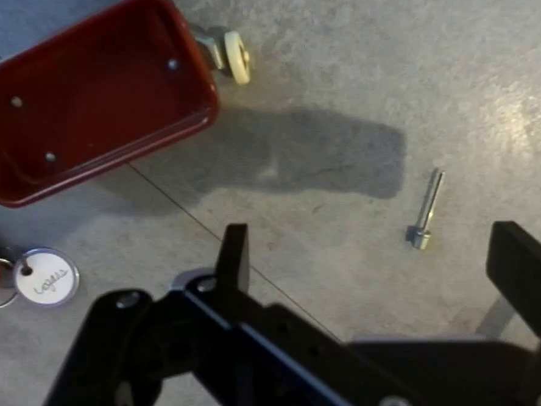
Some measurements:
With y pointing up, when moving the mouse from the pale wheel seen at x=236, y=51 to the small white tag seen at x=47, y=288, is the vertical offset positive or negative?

negative

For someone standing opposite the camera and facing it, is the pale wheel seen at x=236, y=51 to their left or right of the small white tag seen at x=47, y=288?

left

